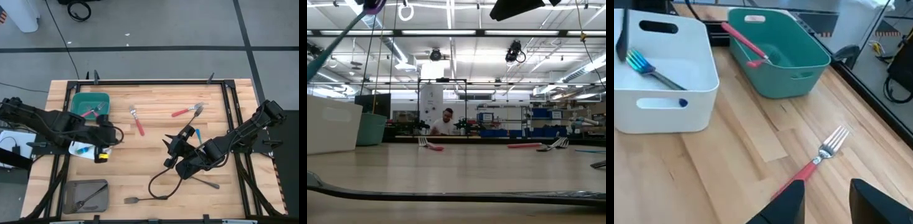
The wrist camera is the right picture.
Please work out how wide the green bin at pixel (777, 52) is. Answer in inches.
~8.9 inches
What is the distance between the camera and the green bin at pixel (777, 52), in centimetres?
~61.9 centimetres
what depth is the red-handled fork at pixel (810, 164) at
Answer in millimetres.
~417 millimetres
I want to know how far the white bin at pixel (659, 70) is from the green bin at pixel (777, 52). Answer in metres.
~0.257 metres
